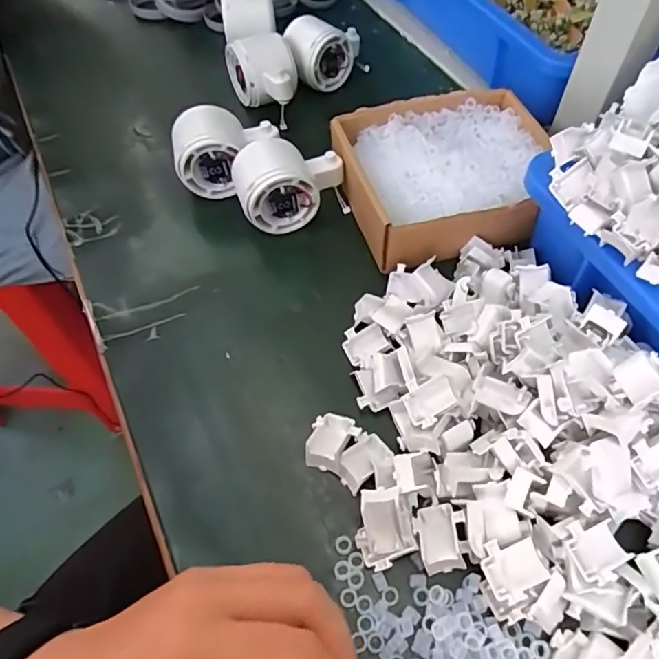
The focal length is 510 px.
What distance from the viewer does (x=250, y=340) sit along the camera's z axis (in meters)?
0.364

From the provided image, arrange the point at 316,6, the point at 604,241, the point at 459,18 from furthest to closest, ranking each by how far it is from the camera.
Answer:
the point at 316,6, the point at 459,18, the point at 604,241

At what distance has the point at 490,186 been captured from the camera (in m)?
0.384

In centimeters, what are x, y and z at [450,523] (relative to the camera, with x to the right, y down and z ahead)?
(6.7, 10.6, 27.6)

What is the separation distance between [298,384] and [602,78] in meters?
0.331

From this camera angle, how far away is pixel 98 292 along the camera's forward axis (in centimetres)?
38.1

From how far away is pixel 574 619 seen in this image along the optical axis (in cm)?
25.4

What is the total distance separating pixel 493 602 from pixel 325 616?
103 mm

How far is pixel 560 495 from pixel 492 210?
0.674ft

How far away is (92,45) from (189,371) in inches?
19.40

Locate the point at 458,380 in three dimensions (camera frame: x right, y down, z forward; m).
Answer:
(0.081, 0.031, 0.310)

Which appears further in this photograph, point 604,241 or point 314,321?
point 314,321

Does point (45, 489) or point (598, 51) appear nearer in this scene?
point (598, 51)

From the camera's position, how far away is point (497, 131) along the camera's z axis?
426mm

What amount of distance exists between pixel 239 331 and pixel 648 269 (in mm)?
264

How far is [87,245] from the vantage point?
40.9 cm

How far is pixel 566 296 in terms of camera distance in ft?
1.013

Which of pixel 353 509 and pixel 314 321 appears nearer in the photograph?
pixel 353 509

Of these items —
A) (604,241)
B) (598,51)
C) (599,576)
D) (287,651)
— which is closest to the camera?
(287,651)

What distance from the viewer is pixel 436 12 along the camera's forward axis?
22.33 inches

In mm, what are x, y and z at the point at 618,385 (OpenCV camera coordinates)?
(158, 31, 263)

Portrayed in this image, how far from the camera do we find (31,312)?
32.96 inches

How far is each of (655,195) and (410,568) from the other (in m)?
0.256
